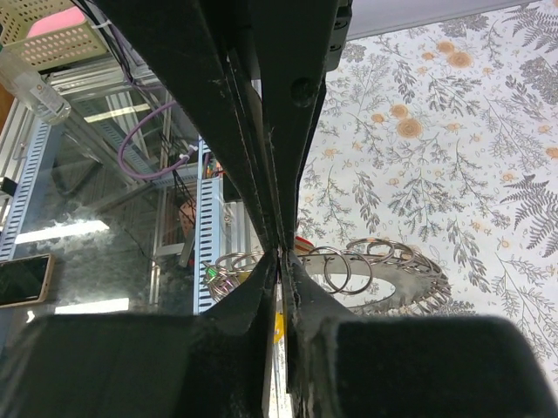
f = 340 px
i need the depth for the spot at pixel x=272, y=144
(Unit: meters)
Approximately 0.109 m
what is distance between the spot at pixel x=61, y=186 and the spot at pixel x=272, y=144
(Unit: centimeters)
Approximately 67.0 cm
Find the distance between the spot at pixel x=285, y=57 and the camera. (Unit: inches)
Approximately 3.3 in
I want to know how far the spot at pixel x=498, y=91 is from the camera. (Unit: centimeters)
Approximately 56.2 cm
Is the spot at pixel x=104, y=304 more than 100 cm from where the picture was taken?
No
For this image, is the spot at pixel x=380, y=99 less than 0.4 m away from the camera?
No
